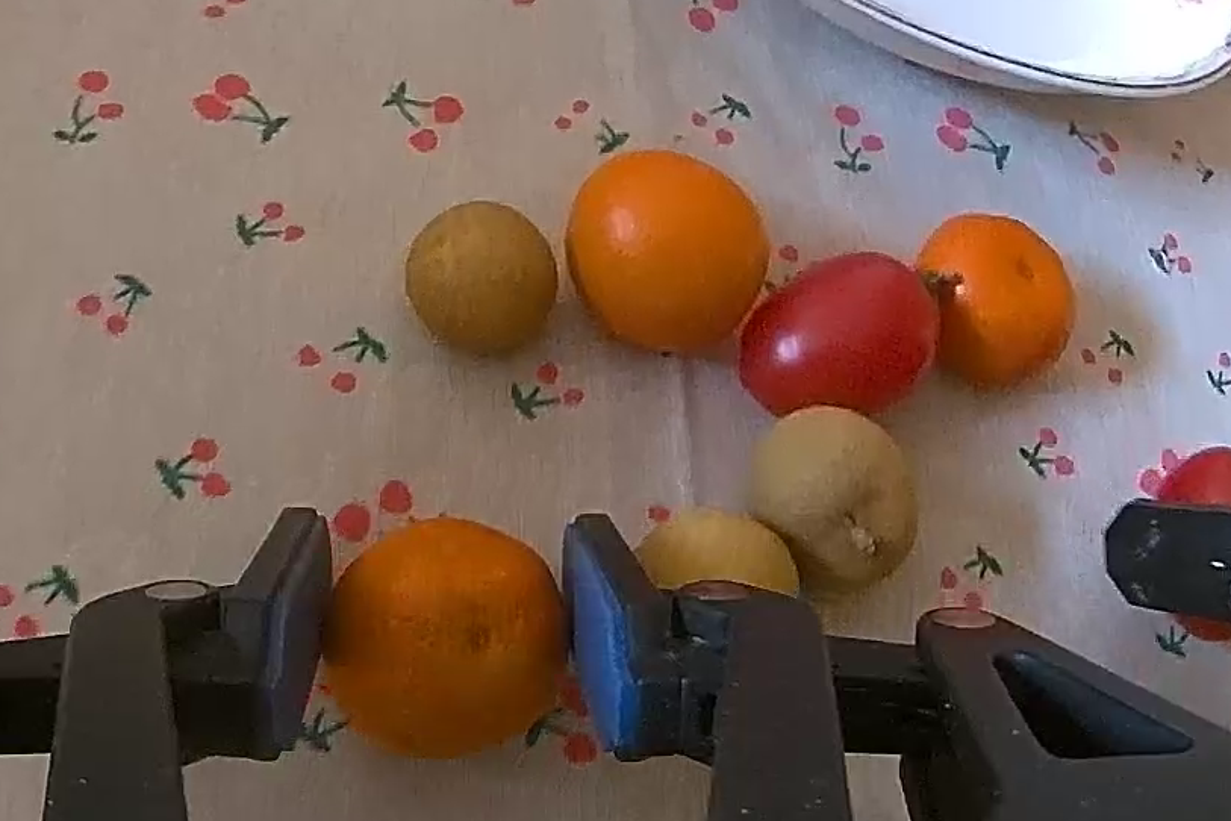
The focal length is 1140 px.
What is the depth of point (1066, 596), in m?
0.18
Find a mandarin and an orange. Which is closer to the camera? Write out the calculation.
Mandarin: pixel (1000, 285), depth ≈ 19.3 cm
Orange: pixel (444, 633), depth ≈ 13.4 cm
Comparison: 13.4 < 19.3
Closer to the camera: orange
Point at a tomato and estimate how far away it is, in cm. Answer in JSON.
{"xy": [848, 332], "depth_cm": 18.3}
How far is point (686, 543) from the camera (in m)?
0.16
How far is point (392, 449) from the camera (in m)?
0.19
